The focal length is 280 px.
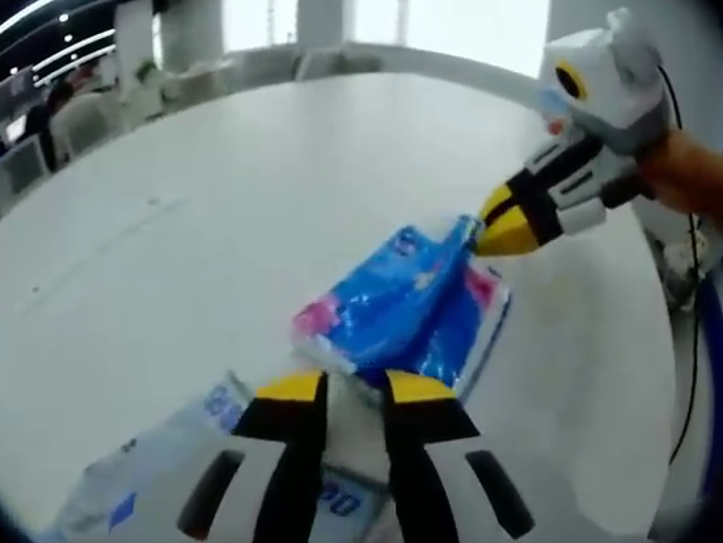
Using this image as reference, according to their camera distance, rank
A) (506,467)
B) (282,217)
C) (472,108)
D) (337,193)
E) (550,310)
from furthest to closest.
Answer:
(472,108), (337,193), (282,217), (550,310), (506,467)

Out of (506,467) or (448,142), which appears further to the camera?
(448,142)

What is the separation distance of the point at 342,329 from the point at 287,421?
78mm

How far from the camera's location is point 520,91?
140.0cm

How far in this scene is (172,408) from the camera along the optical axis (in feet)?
0.39

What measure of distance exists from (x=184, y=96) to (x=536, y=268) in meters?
3.38

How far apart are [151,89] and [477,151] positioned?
320.6cm

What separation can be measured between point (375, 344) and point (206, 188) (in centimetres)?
27.7

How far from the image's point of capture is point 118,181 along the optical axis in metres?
0.30

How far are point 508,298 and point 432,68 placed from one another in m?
2.21

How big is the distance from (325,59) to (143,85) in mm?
2374

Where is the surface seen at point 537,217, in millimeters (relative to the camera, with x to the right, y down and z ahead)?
(112, -32, 147)

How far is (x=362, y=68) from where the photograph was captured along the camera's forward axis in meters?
1.81

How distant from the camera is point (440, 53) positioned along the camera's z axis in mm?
1560

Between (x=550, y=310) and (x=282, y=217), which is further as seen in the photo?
(x=282, y=217)

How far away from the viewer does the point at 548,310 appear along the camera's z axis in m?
0.19

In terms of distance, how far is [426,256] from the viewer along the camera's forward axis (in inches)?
7.98

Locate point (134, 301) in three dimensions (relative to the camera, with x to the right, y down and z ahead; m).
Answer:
(-0.181, 0.027, 0.166)

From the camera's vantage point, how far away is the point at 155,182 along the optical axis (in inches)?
11.64

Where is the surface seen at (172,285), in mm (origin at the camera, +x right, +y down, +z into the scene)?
(-149, 13, 182)

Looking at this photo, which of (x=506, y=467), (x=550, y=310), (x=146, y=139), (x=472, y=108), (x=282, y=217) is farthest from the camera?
(x=472, y=108)

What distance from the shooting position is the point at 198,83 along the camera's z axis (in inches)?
78.53
